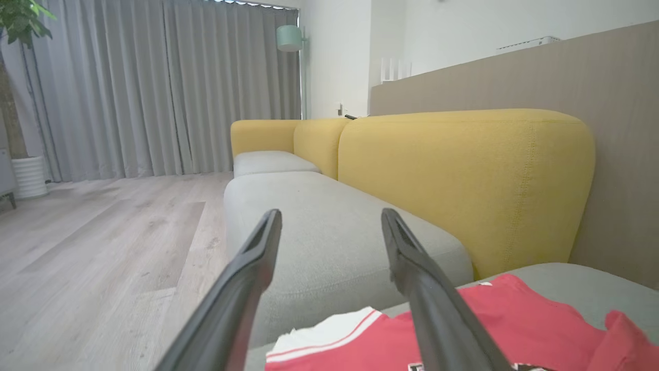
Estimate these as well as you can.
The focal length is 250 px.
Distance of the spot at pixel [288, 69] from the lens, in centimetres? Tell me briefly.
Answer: It's 325.0 centimetres away.
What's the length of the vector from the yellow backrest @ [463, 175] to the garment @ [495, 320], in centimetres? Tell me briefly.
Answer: Roughly 47.4 centimetres.
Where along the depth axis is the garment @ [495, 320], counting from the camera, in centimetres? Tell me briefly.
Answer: It's 31.8 centimetres away.
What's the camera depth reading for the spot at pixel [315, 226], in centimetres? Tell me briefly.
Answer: Estimated at 67.4 centimetres.
